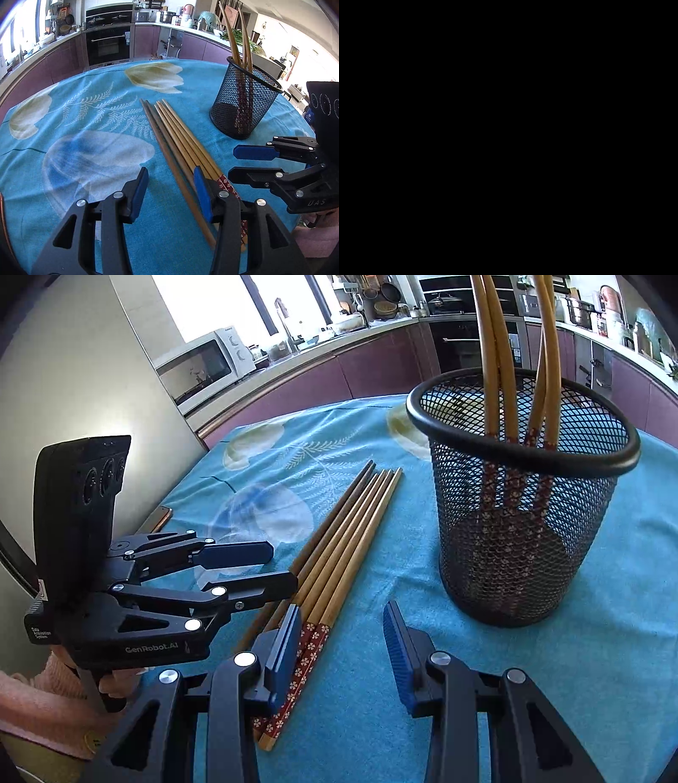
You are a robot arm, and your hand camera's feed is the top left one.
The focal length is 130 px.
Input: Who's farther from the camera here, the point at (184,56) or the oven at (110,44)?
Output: The oven at (110,44)
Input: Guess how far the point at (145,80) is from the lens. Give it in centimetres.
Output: 24.1 cm
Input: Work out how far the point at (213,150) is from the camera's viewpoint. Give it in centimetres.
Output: 16.0 cm
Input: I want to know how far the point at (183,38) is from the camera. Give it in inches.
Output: 43.3 in
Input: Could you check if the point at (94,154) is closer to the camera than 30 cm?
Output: Yes
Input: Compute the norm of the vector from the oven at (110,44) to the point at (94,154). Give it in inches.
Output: 91.4 in
